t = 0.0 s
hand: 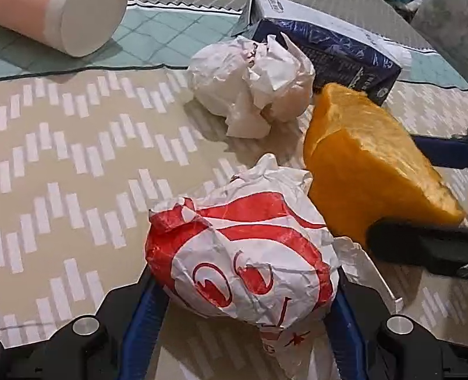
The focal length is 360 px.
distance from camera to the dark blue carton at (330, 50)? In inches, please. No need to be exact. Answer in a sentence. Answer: The distance between the lens and the dark blue carton at (330, 50) is 8 inches.
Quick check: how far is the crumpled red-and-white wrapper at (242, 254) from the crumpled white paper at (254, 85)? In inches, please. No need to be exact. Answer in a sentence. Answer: A straight line from the crumpled red-and-white wrapper at (242, 254) to the crumpled white paper at (254, 85) would be 4 inches long.
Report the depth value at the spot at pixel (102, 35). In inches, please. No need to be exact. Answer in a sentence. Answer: The z-distance from the camera to the spot at pixel (102, 35) is 7 inches.
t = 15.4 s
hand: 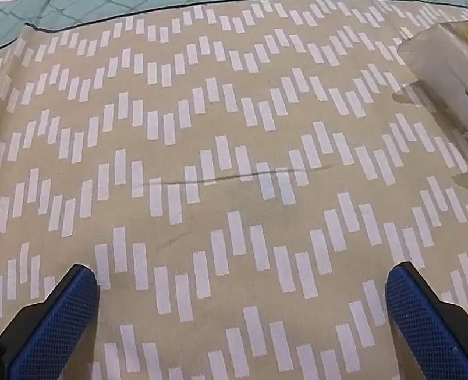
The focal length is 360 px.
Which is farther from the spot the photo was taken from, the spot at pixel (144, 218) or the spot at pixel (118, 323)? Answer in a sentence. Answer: Of the spot at pixel (144, 218) and the spot at pixel (118, 323), the one farther from the camera is the spot at pixel (144, 218).
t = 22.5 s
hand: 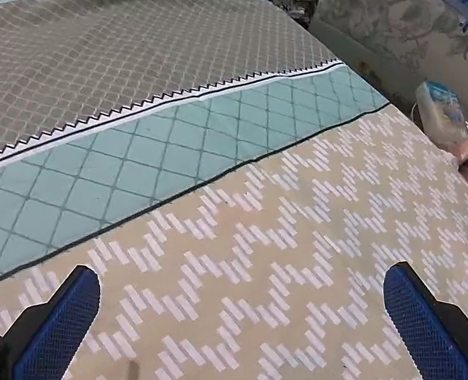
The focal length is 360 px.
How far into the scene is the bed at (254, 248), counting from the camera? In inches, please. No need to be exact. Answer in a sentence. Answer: As far as I can tell, the bed at (254, 248) is 9 inches from the camera.
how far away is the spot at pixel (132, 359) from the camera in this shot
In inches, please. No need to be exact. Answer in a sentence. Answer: As far as I can tell, the spot at pixel (132, 359) is 7 inches from the camera.
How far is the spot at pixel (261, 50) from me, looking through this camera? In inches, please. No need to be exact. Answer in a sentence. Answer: The spot at pixel (261, 50) sits 16 inches from the camera.
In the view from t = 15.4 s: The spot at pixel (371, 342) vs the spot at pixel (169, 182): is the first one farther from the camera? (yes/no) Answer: No
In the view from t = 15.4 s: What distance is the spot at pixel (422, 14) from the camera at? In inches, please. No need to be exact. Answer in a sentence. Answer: The spot at pixel (422, 14) sits 8 inches from the camera.
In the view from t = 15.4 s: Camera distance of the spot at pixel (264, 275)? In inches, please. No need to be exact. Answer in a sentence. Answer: The z-distance from the camera to the spot at pixel (264, 275) is 5 inches.
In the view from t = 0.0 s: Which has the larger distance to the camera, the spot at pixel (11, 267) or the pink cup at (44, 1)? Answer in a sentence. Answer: Out of the spot at pixel (11, 267) and the pink cup at (44, 1), the one further from the camera is the pink cup at (44, 1).
